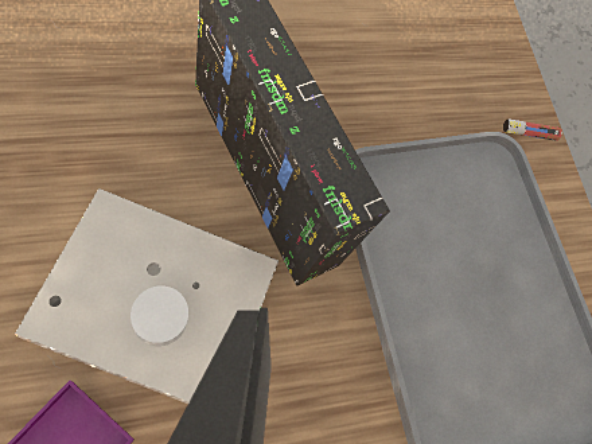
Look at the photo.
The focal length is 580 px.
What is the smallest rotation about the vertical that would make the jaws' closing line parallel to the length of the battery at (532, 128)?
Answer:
3 deg.
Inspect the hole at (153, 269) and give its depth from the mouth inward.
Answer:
0.2in.
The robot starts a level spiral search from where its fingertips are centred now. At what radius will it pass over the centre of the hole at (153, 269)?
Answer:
4.1in.
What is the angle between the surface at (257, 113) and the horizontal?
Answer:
90 deg.
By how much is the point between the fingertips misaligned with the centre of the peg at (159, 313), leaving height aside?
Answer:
3.2in.
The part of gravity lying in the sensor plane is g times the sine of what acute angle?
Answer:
22 deg.
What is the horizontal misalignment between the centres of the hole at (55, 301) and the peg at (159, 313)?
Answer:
2.3in.
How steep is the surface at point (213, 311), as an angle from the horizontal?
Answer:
0 deg.
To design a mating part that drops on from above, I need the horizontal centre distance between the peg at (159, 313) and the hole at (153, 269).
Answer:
1.1in.
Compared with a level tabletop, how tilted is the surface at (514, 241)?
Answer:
0 deg.
